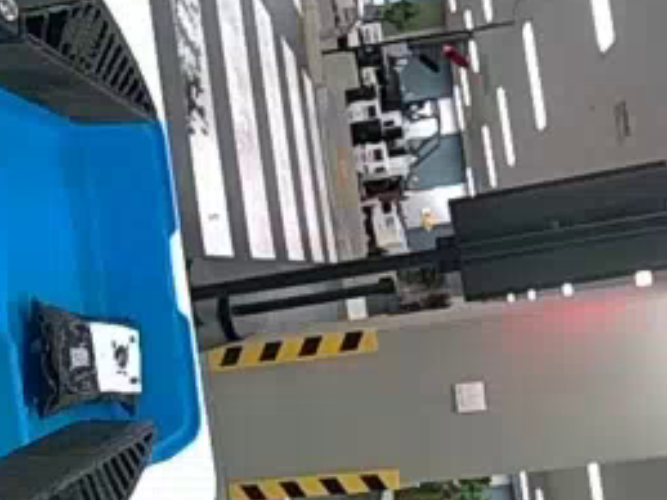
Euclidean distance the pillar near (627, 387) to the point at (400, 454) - 3.3 feet
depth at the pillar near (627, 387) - 7.5 feet
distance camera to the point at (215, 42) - 10.8 feet
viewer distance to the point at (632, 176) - 5.7 feet
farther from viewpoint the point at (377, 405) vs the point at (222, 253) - The point at (222, 253)
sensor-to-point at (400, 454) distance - 8.0 feet
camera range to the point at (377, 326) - 8.5 feet
